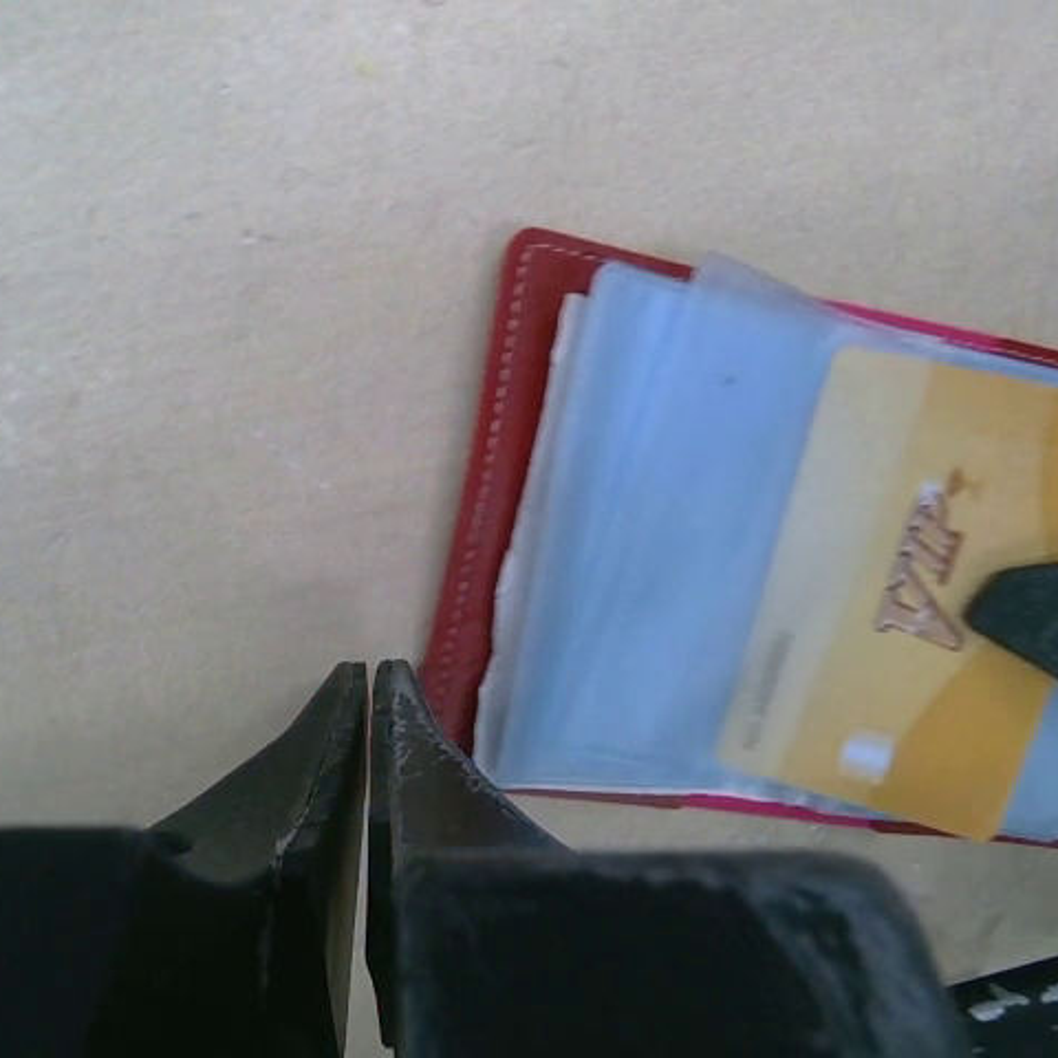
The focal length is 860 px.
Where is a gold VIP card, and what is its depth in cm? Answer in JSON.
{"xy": [944, 474], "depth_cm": 15.6}
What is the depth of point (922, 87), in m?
0.161
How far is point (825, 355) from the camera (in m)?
0.154
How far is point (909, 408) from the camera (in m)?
0.155
